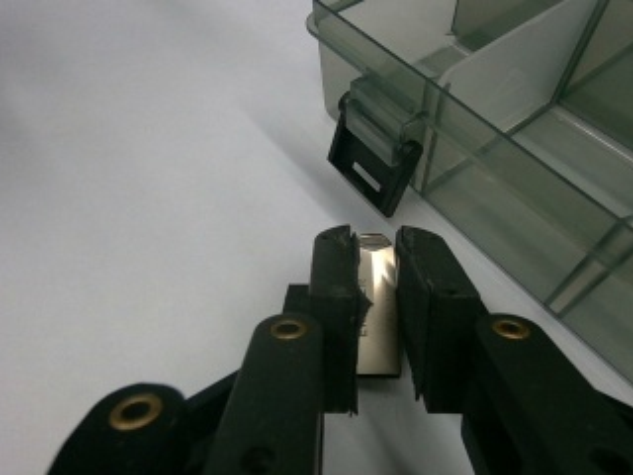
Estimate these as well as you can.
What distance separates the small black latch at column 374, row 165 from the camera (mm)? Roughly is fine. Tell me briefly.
115 mm.
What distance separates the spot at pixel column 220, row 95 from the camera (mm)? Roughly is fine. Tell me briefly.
159 mm.
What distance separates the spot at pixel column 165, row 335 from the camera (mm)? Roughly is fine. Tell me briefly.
111 mm.
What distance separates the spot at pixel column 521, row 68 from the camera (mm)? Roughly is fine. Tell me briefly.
112 mm.
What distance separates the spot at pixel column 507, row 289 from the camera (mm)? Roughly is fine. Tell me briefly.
110 mm.
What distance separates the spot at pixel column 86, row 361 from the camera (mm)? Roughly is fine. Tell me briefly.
109 mm.
